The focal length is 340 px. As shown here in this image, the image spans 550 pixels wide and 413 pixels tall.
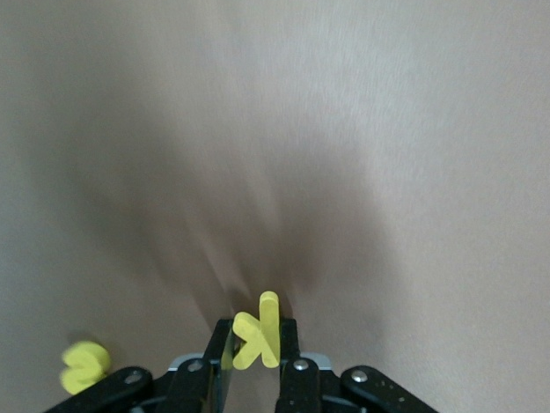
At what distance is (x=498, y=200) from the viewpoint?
0.14 m

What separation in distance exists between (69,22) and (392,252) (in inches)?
6.81

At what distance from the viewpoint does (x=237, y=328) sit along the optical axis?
147 mm

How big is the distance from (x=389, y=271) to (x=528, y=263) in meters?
0.06

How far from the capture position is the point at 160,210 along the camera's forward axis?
0.514 ft

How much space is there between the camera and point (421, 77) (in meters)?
0.14

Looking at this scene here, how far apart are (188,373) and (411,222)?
10.6cm

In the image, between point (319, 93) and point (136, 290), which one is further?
point (136, 290)

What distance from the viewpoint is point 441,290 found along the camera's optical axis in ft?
0.49

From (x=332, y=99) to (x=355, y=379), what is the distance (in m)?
0.11

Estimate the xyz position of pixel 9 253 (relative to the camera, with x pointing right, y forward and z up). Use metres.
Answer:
(-0.131, 0.168, -0.023)

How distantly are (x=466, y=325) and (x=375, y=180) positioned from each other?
0.254ft

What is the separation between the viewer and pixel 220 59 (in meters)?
0.14

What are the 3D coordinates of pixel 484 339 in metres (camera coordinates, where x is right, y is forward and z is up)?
(0.094, 0.150, -0.060)

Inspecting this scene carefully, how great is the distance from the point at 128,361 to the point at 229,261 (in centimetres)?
7.5

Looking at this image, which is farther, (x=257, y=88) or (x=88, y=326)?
(x=88, y=326)

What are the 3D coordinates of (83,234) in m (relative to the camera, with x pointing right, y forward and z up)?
(-0.092, 0.162, -0.013)

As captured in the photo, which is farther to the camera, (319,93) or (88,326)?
(88,326)

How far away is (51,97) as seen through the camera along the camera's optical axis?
0.507 ft

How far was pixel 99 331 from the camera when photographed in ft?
0.55

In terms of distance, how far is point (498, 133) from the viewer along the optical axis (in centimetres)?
13.8
